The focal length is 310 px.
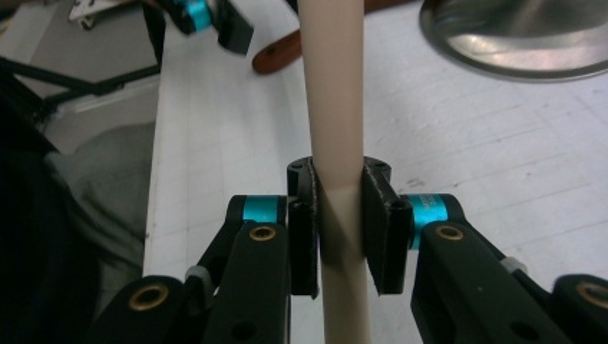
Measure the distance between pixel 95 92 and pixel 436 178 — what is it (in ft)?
5.18

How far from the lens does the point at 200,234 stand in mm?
183

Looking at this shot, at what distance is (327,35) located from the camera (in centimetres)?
7.3

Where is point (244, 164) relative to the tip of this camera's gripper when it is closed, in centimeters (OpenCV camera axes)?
(-4.8, -1.1, 9.3)

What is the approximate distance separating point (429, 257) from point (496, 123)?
0.16 meters

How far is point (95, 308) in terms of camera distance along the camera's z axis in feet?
0.82

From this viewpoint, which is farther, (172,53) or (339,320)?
(172,53)

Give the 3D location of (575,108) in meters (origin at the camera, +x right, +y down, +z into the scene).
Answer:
(0.159, -0.037, 0.182)

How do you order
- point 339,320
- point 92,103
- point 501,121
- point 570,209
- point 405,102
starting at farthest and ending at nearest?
point 92,103 → point 405,102 → point 501,121 → point 570,209 → point 339,320

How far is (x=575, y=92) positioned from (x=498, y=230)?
4.29 inches

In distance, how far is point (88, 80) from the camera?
1472mm

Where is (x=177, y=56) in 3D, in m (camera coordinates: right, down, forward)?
(-0.120, -0.108, 0.292)

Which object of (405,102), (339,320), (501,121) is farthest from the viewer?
(405,102)

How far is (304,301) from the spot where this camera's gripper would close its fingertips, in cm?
7.0

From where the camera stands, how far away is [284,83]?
0.24m

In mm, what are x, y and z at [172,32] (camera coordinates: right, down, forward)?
(-135, -143, 319)

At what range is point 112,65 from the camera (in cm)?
150.5

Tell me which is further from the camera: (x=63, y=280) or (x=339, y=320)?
(x=63, y=280)

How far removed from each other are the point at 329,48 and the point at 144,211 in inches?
11.13

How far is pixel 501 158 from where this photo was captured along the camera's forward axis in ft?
0.57

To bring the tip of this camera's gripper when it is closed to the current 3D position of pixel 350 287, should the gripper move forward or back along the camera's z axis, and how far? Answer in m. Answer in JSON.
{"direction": "back", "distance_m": 0.018}

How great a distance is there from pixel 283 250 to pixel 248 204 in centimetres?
2.4

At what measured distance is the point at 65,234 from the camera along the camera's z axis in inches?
10.30

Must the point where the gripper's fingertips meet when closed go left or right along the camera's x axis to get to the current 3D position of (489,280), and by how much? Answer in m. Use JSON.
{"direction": "right", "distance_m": 0.024}

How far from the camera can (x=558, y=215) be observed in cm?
15.1

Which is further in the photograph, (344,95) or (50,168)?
(50,168)
